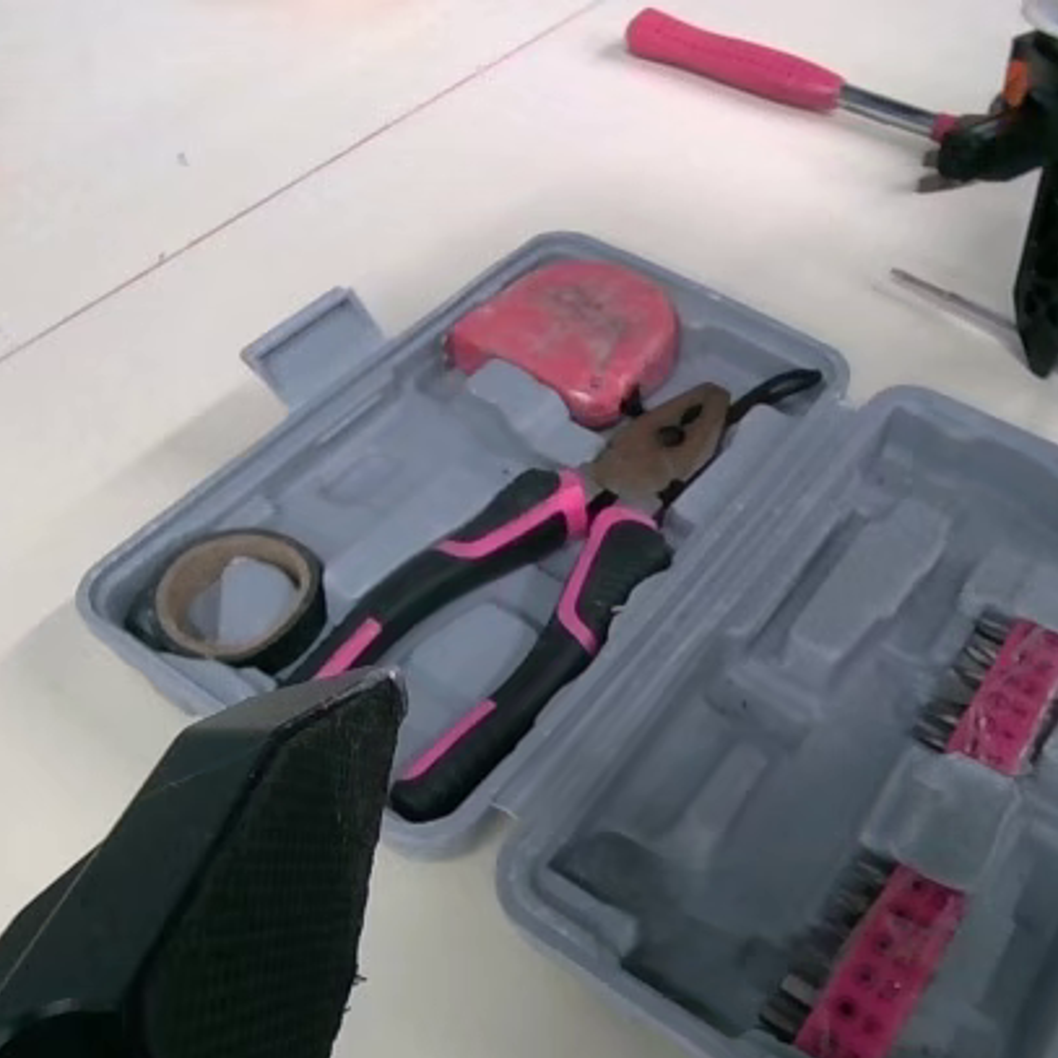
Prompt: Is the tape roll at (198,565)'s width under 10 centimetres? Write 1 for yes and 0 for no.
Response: 1

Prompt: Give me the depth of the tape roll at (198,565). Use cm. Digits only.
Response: 26.3

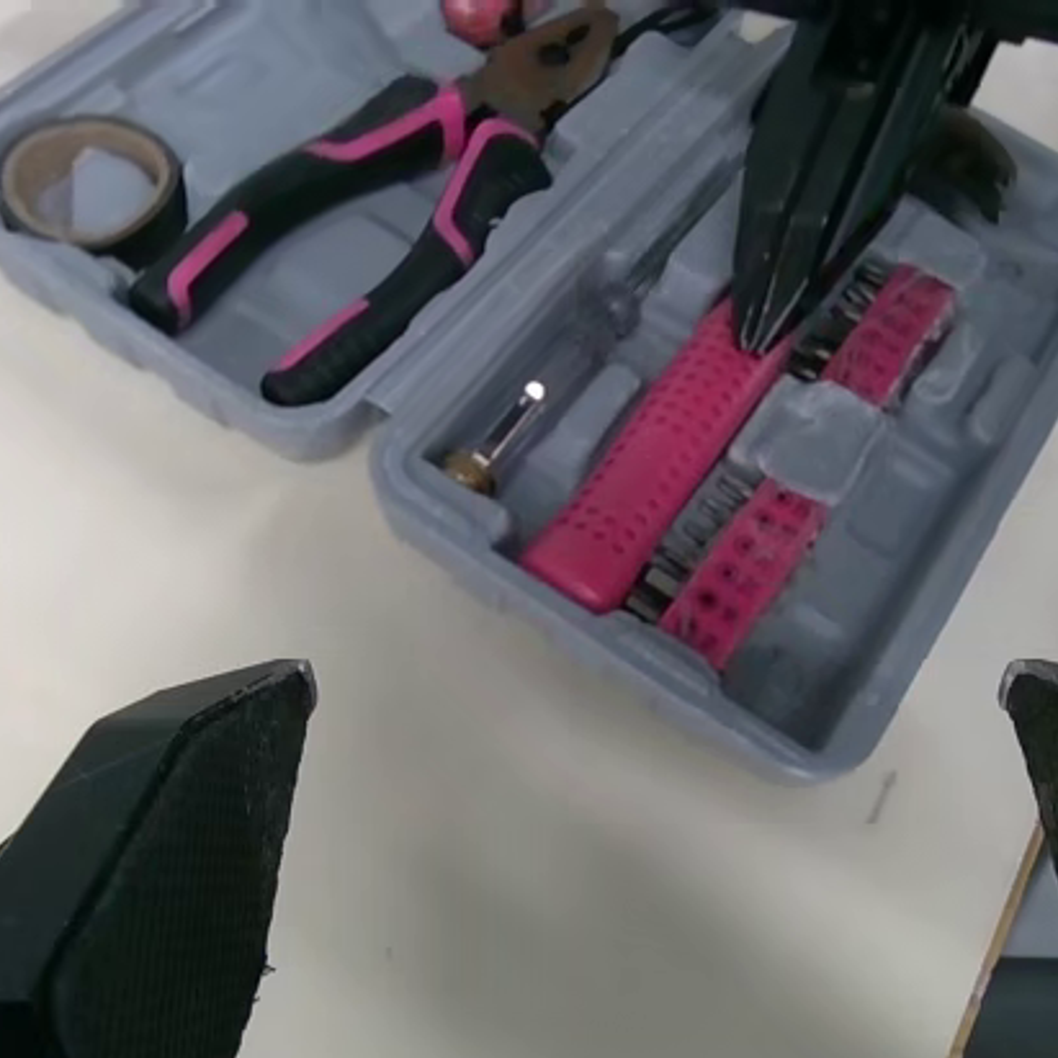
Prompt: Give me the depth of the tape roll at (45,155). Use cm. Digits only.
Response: 23.8

